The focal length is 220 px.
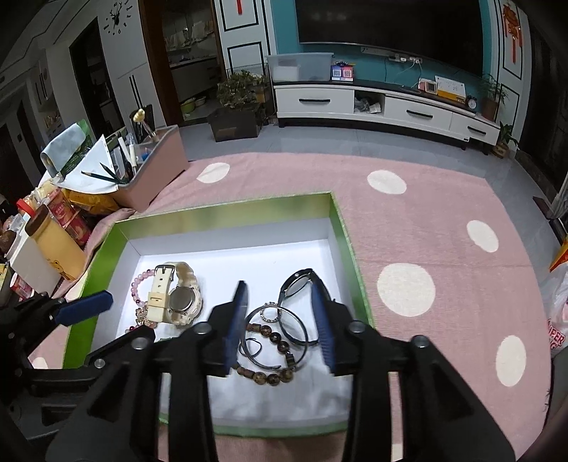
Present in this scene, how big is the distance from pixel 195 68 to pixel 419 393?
3.669 metres

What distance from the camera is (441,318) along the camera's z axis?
0.572ft

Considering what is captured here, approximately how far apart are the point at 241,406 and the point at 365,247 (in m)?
0.221

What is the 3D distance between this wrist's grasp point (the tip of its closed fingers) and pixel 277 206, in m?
0.113

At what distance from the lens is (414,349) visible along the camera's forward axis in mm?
60

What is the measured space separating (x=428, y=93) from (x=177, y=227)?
6.517 feet

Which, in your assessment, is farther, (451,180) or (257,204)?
(451,180)

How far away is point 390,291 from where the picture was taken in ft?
0.683

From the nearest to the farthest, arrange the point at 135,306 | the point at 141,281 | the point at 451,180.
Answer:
the point at 135,306 → the point at 141,281 → the point at 451,180

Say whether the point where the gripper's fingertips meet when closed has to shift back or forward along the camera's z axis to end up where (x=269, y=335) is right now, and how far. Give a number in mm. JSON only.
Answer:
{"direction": "forward", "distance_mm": 59}

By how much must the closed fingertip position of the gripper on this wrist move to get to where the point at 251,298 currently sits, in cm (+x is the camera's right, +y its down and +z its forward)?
(-3.3, 3.5, 9.3)

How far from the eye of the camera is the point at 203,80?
8.838 feet

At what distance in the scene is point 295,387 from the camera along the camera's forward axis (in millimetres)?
155

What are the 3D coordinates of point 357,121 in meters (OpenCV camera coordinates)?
(0.597, -0.853, 1.489)

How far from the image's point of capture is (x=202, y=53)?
8.794 ft

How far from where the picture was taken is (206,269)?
251 mm

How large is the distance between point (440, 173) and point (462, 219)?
0.411 feet

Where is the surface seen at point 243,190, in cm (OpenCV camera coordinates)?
(-6.3, -6.8, 36.0)

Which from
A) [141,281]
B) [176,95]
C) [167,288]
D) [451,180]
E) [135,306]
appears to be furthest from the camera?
[176,95]

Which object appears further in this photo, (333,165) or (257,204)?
(333,165)

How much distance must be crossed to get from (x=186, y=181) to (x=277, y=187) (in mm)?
192

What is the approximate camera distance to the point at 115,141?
379mm

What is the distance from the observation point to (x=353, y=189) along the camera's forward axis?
1.089ft

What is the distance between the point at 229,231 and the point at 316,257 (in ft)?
0.343

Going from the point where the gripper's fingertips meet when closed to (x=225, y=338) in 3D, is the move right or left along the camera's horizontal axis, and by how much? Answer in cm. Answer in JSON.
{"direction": "left", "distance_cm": 2.2}

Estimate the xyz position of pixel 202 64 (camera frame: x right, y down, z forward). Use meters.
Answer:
(-1.227, -2.596, 2.523)

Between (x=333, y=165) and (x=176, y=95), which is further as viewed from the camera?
(x=176, y=95)
